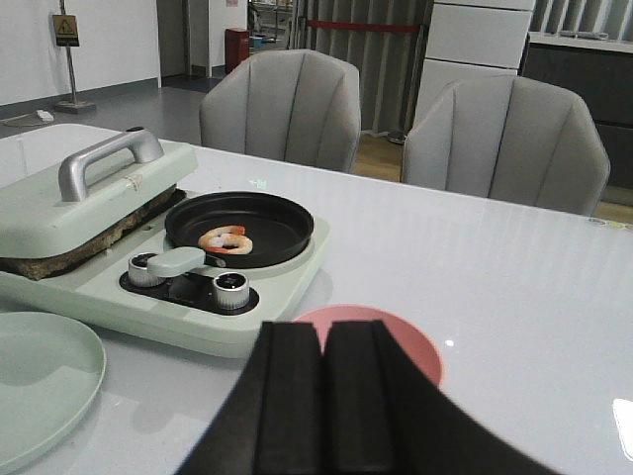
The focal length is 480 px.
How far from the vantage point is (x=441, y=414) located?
7.5 centimetres

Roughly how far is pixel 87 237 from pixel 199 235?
127 mm

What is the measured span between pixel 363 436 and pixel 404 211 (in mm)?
738

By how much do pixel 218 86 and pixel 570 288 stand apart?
42.91 inches

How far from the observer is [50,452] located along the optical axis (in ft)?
1.151

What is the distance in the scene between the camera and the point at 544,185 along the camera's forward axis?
4.054ft

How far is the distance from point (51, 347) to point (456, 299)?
16.78 inches

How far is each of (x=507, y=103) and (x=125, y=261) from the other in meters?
1.111

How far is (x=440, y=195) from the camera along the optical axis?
34.60 inches

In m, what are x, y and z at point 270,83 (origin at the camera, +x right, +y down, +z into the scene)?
(-0.145, -0.418, 1.416)

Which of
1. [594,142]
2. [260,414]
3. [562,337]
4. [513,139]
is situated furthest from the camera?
[513,139]

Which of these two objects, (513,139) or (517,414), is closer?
(517,414)

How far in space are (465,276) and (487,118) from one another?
0.782m

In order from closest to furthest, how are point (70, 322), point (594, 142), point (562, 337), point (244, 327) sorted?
point (244, 327) < point (70, 322) < point (562, 337) < point (594, 142)

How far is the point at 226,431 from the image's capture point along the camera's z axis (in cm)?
7.5

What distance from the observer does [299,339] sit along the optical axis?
0.334 feet

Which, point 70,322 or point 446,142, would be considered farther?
point 446,142

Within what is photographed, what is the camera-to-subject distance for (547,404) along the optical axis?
0.432 m

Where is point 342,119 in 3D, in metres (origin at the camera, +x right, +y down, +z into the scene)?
(0.060, -0.288, 1.294)

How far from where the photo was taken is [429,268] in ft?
2.089

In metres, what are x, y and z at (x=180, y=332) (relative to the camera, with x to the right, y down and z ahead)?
(-0.120, 0.091, 0.417)

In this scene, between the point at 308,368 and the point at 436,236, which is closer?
the point at 308,368

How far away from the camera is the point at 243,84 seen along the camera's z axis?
4.619 ft
